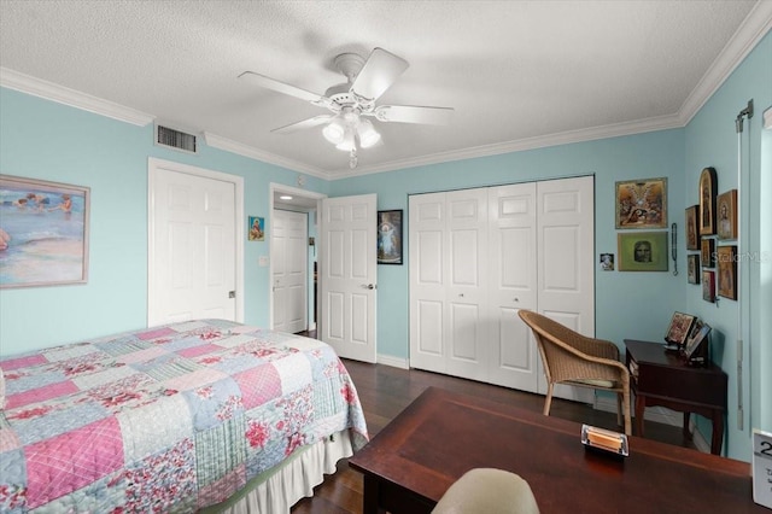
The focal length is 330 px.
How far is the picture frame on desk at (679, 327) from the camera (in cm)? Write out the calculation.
Endpoints: (686, 313), (674, 344)
Real span ≈ 24.6 cm
Span in the image = √((686 − 674)² + (344 − 313)²) = 33 px
Distance = focal length × real span ÷ span in the image = 330 × 24.6 ÷ 33 = 246.0 cm
